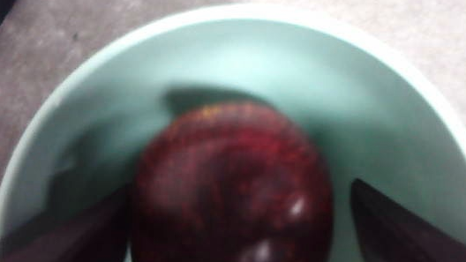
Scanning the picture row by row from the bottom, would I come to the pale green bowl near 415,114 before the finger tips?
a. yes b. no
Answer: b.
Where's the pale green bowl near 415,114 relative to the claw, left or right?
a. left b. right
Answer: b.
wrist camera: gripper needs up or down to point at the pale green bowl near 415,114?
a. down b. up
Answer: b.
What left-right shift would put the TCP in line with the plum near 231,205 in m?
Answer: 0.004 metres to the left
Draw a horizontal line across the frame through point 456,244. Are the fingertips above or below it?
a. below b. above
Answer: b.
